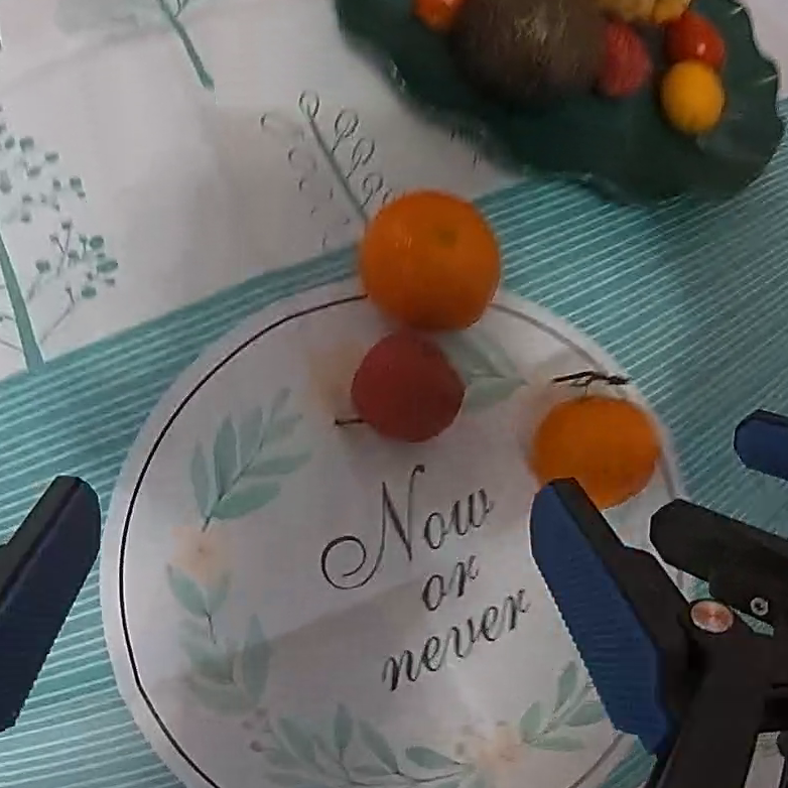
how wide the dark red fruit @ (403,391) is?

approximately 30 mm

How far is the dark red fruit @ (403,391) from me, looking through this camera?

approximately 175 mm

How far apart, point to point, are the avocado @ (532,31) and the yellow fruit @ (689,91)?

approximately 93 mm

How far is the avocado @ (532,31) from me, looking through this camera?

approximately 197 mm

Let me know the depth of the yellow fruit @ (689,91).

approximately 224 mm

